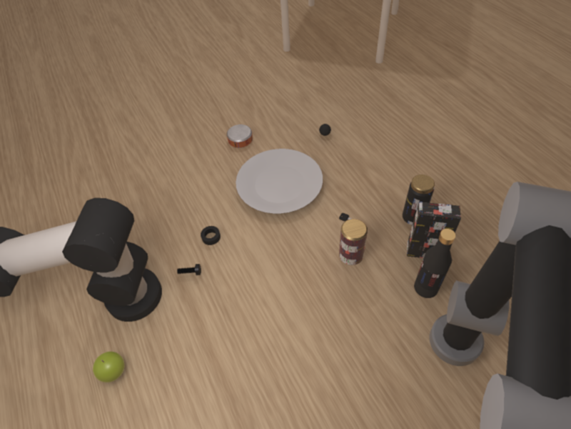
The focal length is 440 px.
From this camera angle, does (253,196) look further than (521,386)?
Yes

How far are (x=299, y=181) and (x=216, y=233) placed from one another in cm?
30.7

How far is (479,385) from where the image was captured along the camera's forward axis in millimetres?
950

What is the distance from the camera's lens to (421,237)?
1.08 meters

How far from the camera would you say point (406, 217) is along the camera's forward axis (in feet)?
3.96

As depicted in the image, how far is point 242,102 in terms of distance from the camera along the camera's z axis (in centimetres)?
160.0

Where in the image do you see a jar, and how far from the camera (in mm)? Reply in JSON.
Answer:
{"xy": [416, 194], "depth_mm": 1121}

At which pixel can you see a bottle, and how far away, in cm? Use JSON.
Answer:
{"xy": [435, 266], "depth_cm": 97.4}

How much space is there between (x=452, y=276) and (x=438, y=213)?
201mm

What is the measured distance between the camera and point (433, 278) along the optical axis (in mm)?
1008

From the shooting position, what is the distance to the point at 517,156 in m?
1.36

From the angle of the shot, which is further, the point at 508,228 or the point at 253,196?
the point at 253,196

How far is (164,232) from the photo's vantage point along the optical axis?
1252 millimetres

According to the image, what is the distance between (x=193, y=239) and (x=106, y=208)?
1.199 feet

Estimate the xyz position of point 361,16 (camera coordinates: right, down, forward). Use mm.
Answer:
(336, -872, 1927)

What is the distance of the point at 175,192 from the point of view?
4.412 feet

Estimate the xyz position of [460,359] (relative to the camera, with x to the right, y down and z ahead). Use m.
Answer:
(0.383, 0.316, 0.952)

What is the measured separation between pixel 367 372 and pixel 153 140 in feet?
3.35

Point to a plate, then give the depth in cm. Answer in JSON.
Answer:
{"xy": [279, 181], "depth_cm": 134.5}

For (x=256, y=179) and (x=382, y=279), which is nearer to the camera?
(x=382, y=279)

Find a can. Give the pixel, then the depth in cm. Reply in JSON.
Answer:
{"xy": [352, 242], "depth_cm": 106.5}
